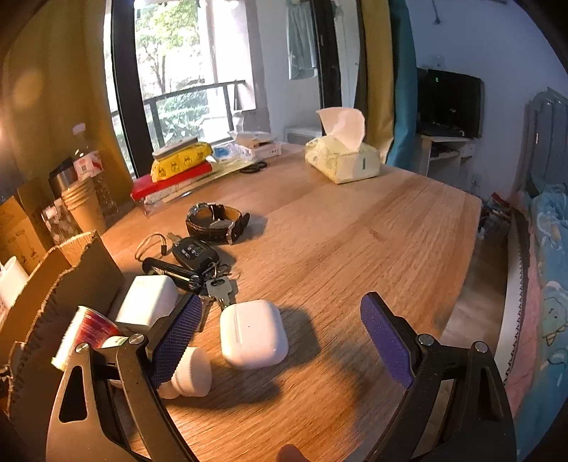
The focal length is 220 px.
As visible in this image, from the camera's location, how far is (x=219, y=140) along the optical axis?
2.19 m

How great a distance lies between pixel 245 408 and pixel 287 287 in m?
0.11

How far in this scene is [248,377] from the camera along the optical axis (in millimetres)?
125

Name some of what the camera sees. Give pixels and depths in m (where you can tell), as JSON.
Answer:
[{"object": "white charger block", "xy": [148, 301], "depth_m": 0.154}, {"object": "wooden table", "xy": [372, 227], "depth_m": 0.242}, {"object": "leather-strapped wristwatch", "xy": [217, 222]}, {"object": "white earbud case", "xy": [252, 333], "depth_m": 0.134}, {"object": "white pill bottle", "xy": [187, 372], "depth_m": 0.100}, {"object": "red can", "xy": [88, 330]}]

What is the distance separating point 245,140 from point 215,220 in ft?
0.87

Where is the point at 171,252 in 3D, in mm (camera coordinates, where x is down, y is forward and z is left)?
(26, 252, 137)

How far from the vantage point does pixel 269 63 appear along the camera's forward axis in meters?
1.79

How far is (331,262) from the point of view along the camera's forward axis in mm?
207

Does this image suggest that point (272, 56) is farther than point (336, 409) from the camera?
Yes

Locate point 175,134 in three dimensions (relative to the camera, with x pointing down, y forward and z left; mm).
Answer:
(-1091, 2074, 1174)

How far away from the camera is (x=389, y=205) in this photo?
0.897 feet

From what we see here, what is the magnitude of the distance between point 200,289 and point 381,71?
1.02m

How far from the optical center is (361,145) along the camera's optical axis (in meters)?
0.33

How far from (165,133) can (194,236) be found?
235.8 centimetres

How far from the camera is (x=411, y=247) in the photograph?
0.675ft

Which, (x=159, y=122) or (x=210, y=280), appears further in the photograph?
(x=159, y=122)

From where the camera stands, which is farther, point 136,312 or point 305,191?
point 305,191

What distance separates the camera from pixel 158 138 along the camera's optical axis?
1961mm
